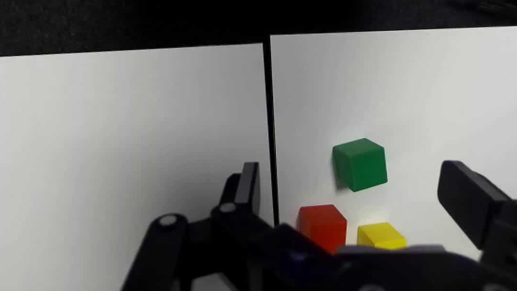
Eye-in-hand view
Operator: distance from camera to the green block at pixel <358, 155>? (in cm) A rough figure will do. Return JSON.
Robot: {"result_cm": 41}
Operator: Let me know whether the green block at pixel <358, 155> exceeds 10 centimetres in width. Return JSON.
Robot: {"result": false}
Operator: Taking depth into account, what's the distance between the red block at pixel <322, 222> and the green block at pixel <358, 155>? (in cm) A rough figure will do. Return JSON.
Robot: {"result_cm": 10}
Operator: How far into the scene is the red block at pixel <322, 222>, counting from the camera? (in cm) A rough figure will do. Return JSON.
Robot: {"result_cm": 42}
